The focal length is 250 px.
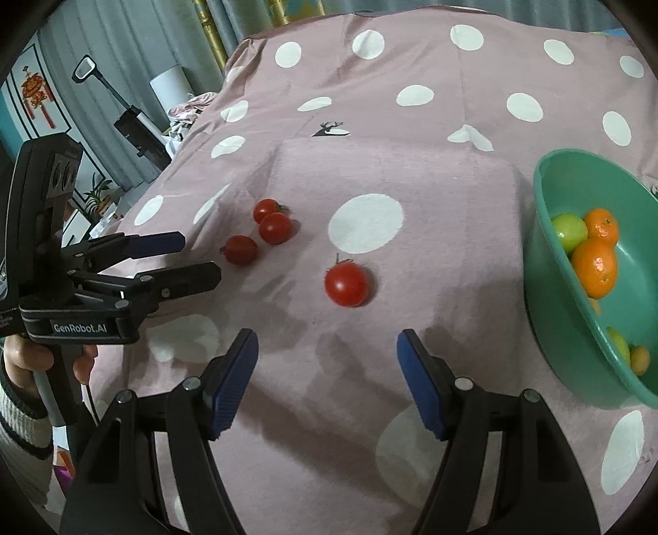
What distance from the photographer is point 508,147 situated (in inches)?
9.29

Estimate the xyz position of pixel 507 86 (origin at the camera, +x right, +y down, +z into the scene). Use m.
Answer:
(0.307, -0.316, 0.267)

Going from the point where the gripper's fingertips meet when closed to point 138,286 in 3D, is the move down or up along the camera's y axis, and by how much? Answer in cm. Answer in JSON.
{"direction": "up", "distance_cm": 2.8}

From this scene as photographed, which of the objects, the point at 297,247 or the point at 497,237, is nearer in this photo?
the point at 497,237

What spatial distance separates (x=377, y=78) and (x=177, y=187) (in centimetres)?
42.6

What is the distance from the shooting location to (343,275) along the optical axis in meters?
0.165

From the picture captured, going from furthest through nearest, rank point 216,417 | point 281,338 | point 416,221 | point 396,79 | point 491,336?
point 396,79
point 416,221
point 281,338
point 491,336
point 216,417

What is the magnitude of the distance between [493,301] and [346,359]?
0.098 meters

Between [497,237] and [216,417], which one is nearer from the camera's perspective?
[216,417]

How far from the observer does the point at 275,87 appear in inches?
18.22

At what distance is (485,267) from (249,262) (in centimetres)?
19.3

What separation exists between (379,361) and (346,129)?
0.323 meters

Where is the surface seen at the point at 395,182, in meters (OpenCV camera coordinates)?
(0.063, -0.083, 0.230)

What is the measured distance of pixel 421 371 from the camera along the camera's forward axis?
0.278 ft

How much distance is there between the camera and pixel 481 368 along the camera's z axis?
107 mm

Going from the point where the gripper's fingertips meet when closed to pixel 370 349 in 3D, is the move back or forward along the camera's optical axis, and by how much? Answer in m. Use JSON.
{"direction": "forward", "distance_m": 0.024}

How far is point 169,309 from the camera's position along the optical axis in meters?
0.204

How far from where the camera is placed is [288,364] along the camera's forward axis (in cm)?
16.2

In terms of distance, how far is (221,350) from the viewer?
18.0cm

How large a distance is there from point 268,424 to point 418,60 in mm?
561

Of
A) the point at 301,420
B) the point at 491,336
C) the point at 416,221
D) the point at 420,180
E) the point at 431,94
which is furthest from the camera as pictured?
the point at 431,94

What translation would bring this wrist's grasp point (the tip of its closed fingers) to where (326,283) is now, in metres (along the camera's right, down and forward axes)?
(-0.004, -0.027, 0.041)

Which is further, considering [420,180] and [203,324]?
[420,180]

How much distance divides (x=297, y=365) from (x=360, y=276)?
0.073m

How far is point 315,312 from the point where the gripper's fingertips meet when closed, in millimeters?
53

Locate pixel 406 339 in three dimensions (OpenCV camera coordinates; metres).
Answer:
(0.034, 0.031, 0.105)

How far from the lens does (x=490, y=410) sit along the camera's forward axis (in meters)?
0.056
